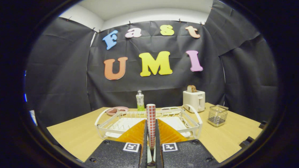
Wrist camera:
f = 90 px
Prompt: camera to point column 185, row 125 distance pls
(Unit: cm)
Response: The camera is 36.2 centimetres from point column 185, row 125.

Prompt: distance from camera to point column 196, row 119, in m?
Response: Its depth is about 0.421 metres.

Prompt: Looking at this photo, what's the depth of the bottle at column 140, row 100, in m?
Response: Its depth is about 0.666 metres.

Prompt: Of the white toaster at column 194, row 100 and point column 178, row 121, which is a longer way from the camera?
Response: The white toaster at column 194, row 100 is further away.

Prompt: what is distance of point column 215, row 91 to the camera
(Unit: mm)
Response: Roughly 835 millimetres from the viewpoint.

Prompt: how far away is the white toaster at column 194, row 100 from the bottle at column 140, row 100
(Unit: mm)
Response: Estimated: 416 millimetres.

